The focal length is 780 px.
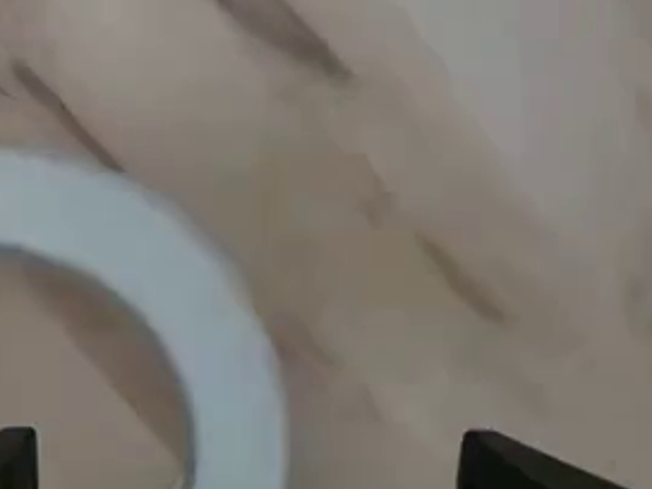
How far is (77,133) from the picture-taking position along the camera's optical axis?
0.492 ft

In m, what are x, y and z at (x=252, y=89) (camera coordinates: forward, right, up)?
(0.151, -0.015, 0.029)

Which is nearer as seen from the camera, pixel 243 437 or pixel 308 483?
pixel 243 437

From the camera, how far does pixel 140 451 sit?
0.160 metres

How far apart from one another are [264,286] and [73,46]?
60 mm

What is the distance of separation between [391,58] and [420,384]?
0.064 meters

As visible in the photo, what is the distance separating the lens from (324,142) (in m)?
0.154

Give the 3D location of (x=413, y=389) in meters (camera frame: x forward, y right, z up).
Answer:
(0.162, 0.017, -0.030)

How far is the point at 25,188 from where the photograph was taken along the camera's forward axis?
134 mm

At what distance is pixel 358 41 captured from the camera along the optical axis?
0.498 feet

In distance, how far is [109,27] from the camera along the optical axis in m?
0.148

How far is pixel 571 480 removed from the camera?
3.60 inches

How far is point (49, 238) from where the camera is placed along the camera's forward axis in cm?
13.5

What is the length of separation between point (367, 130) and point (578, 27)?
4.1cm

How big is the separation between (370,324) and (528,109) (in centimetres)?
5.0

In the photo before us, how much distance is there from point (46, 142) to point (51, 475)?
7.2 cm

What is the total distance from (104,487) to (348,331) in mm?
63

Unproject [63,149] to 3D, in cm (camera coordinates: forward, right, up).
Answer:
(15.0, -5.2, 1.9)

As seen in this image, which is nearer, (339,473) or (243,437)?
(243,437)

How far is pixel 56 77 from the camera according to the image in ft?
0.486
